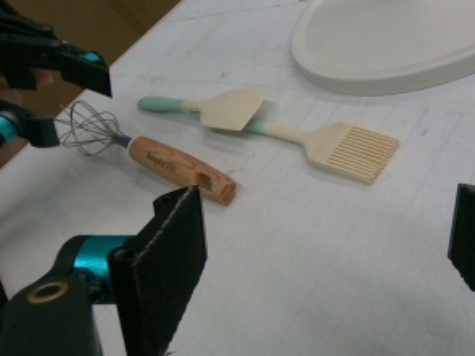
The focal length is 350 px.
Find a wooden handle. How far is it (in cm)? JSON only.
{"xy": [184, 169], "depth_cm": 23.2}
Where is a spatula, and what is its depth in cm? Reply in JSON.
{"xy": [226, 111], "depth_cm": 26.0}
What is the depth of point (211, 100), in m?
0.283
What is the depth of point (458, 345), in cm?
11.9
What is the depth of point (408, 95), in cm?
20.5
